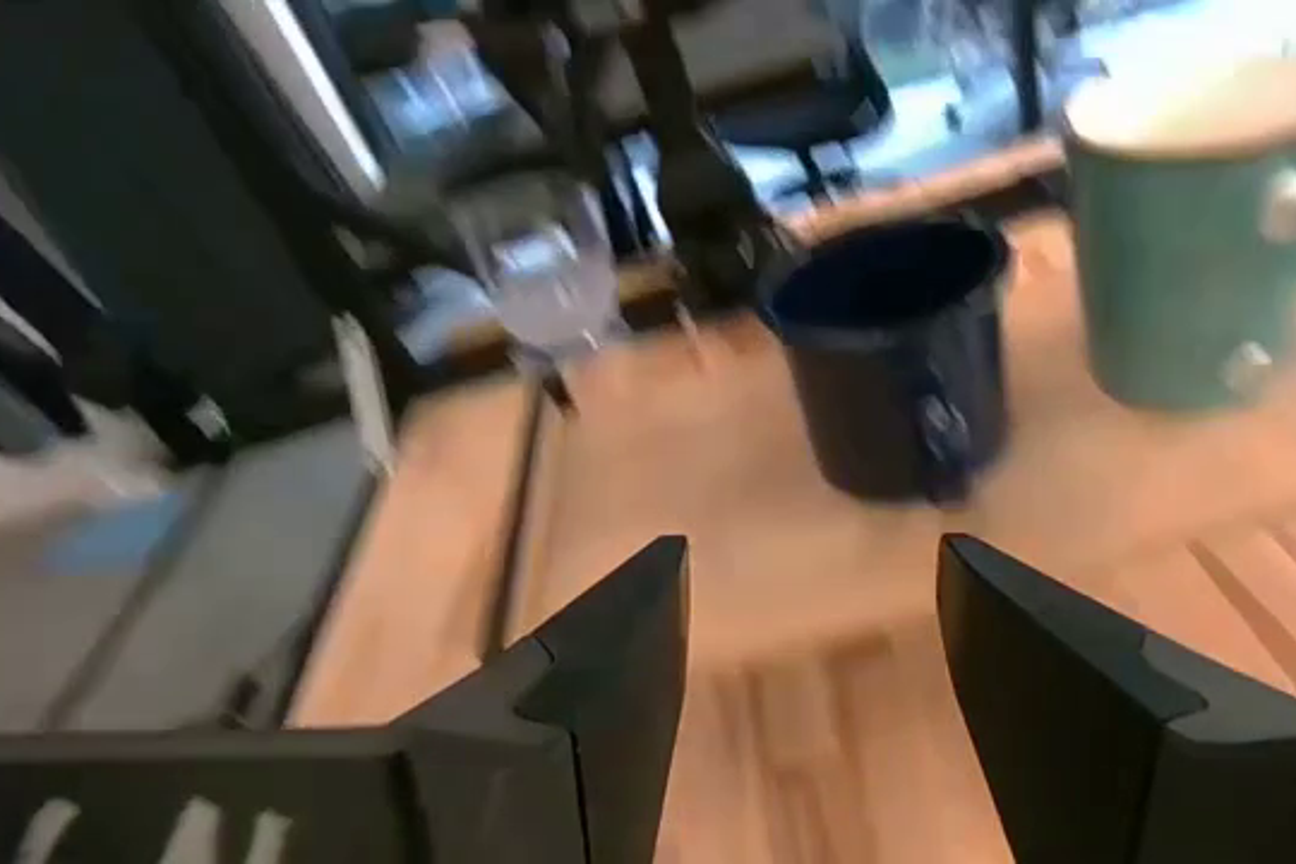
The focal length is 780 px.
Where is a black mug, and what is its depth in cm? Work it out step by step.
Location: (882, 310)
Edges: (879, 498), (887, 227)
Size in pixels = sqrt((887 - 879)^2 + (498 - 227)^2) = 271 px
Physical size ≈ 11.9 cm
Depth = focal length * physical size / size in pixels = 780 * 11.9 / 271 = 34.3 cm
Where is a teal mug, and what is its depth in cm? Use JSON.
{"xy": [1210, 200], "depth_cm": 26.0}
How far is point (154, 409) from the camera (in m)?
0.807
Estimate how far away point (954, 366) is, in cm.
28.3
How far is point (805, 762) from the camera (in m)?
0.414
